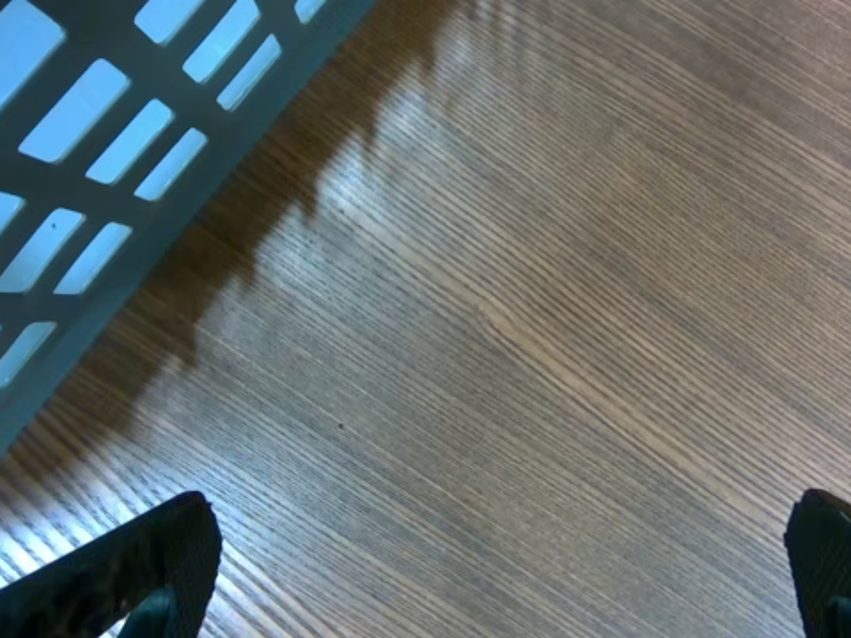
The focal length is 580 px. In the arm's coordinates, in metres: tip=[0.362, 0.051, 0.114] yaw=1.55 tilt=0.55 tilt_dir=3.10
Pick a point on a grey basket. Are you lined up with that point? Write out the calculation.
Grey basket: at (112, 98)
Spot straight below the gripper: (500, 438)
Gap right in the picture ~ -0.096 m
Gap up in the picture ~ 0.091 m
Picture right, in the arm's axes = (cos(yaw), sin(yaw)) = (cos(1.55), sin(1.55)) = (0.021, 1.000)
Picture up, in the arm's axes = (-sin(yaw), cos(yaw)) = (-1.000, 0.021)
Move = gap right * picture right + gap up * picture up = -0.096 * (0.021, 1.000) + 0.091 * (-1.000, 0.021) = (-0.093, -0.094) m
New position = tip + move = (0.362, 0.051) + (-0.093, -0.094) = (0.269, -0.043) m
Distance to move = sqrt((-0.093)**2 + (-0.094)**2) = 0.132 m
Lined up (within 0.02 m)? 0.132 >= 0.02, so no
